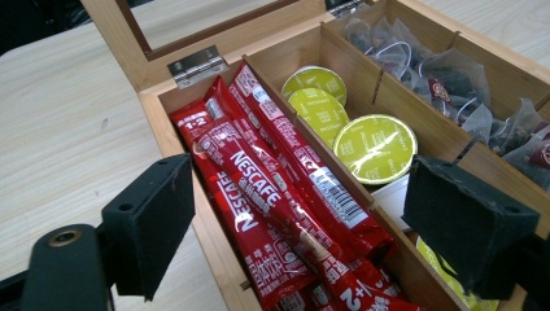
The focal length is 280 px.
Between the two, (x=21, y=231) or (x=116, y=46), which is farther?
(x=21, y=231)

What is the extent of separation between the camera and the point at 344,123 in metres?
0.21

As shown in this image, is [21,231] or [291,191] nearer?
[291,191]

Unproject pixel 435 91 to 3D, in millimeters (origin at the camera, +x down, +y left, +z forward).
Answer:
(-42, -105, 184)

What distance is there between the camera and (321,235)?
0.398 ft

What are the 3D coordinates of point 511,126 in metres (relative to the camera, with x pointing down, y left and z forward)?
(-0.018, -0.144, 0.170)

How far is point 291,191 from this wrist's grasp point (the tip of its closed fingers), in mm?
24

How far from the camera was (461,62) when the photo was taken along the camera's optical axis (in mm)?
193

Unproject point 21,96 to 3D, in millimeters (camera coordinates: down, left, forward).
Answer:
(-68, 291, 321)

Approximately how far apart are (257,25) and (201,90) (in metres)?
0.06

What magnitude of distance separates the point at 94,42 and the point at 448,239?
1.460 feet

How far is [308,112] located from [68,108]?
0.27 meters

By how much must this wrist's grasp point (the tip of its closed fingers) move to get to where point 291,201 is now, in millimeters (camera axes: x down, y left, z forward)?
(13, 2, 15)

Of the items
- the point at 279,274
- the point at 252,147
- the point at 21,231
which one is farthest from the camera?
the point at 21,231

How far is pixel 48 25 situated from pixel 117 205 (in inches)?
63.82

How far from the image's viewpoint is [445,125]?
160mm

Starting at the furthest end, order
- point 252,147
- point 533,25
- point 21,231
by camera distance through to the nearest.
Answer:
point 533,25 > point 21,231 > point 252,147

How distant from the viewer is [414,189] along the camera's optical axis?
9.2 centimetres

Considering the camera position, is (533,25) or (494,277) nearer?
(494,277)

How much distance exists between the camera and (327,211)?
0.14 meters

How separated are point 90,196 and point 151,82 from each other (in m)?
0.12

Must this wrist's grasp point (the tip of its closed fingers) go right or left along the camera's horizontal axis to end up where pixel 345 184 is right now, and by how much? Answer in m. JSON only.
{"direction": "right", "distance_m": 0.027}

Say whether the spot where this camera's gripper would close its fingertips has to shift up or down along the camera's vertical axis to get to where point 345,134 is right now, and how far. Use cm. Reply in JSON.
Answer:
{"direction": "up", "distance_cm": 2.3}

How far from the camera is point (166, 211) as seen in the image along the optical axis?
79mm

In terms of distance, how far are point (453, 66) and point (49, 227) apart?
332mm

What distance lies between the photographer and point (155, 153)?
0.26 metres

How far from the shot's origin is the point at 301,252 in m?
0.12
